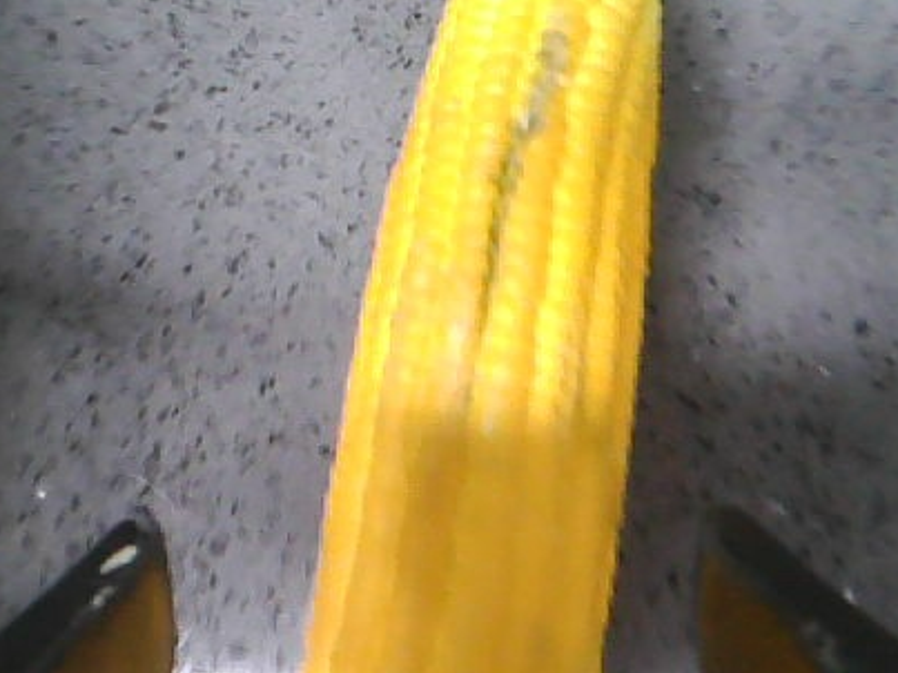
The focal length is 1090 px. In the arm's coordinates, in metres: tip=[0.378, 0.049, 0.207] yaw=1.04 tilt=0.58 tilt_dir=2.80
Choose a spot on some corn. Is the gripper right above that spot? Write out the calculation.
Corn: at (489, 413)
Where the gripper would land: (473, 572)
Gap right in the image ~ 0.003 m
Gap up in the image ~ 0.024 m
Image right, in the arm's axes = (cos(yaw), sin(yaw)) = (cos(1.04), sin(1.04)) = (0.506, 0.862)
Image up, in the arm's axes = (-sin(yaw), cos(yaw)) = (-0.862, 0.506)
Move = gap right * image right + gap up * image up = 0.003 * (0.506, 0.862) + 0.024 * (-0.862, 0.506) = (-0.019, 0.015) m
Target = tip + move = (0.378, 0.049) + (-0.019, 0.015) = (0.359, 0.064) m
Length of the move = sqrt((-0.019)**2 + 0.015**2) = 0.024 m
Lined up (within 0.02 m)? 0.024 >= 0.02, so no
